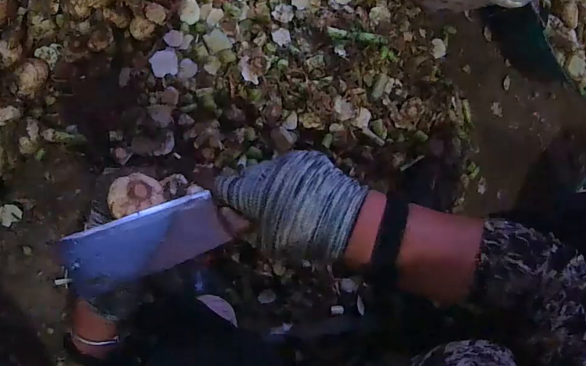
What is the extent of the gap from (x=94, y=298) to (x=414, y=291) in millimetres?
262

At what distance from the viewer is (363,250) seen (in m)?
0.306

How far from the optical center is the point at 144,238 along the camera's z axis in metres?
0.270

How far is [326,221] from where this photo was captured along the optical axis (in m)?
0.303

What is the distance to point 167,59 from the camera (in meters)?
0.507

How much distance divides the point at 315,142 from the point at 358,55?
0.515 feet

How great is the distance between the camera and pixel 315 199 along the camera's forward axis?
305mm

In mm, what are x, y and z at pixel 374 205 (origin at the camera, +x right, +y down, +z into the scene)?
(69, 19, 314)

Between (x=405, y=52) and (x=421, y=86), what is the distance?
67 millimetres

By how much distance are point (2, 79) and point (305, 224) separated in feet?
1.431

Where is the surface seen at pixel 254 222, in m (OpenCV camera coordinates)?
(-0.031, 0.033, 0.310)

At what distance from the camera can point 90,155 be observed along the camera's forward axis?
507 mm

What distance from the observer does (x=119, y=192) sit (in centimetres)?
28.0

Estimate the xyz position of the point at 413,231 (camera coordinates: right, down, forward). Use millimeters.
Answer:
(100, 41, 298)

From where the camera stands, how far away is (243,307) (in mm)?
632

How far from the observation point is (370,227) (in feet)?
1.009
